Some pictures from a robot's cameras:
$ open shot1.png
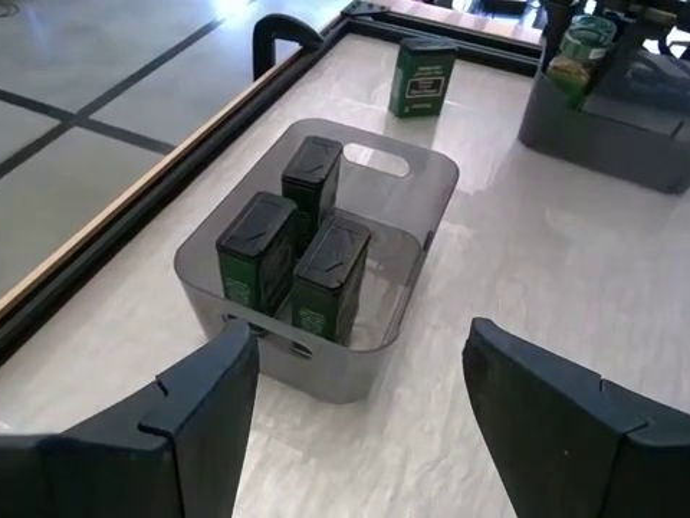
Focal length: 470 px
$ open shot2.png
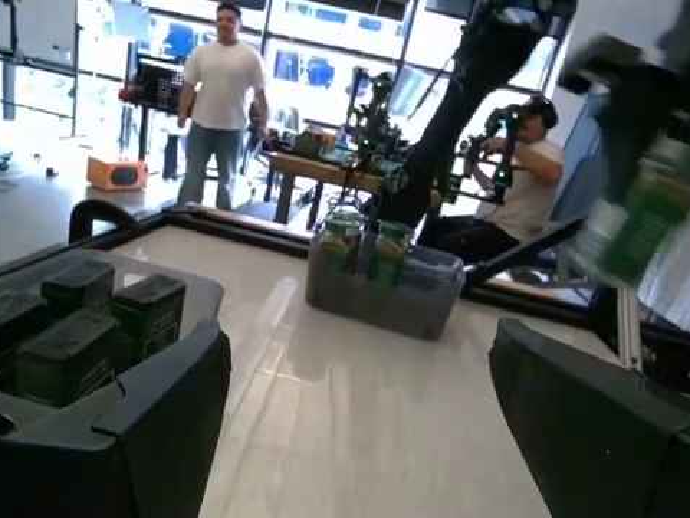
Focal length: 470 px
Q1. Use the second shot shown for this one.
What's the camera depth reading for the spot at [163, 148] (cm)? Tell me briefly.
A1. 316.6 cm.

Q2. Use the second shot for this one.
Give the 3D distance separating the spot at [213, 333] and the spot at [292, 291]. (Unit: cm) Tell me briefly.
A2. Around 45.0 cm.

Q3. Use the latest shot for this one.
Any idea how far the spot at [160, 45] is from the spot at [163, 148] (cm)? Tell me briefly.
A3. Estimated: 79.0 cm.

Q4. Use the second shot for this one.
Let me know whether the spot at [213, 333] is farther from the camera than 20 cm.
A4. No

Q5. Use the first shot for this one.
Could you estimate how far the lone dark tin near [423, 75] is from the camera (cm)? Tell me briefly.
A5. About 52.4 cm.

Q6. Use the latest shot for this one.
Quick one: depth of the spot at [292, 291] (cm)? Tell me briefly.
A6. The depth is 54.3 cm.

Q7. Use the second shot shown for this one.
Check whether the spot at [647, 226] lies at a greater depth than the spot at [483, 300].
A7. No

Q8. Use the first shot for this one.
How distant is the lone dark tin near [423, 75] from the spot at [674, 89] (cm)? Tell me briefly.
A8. Best guess: 28.4 cm.

